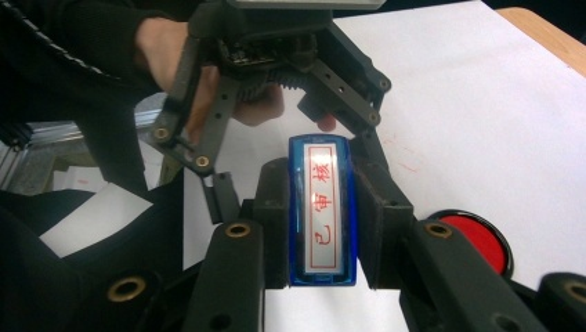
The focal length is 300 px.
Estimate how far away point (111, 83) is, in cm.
24.8
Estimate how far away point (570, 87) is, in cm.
36.6
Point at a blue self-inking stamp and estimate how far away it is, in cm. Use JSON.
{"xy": [322, 210], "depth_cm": 8.5}
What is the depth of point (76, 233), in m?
0.28
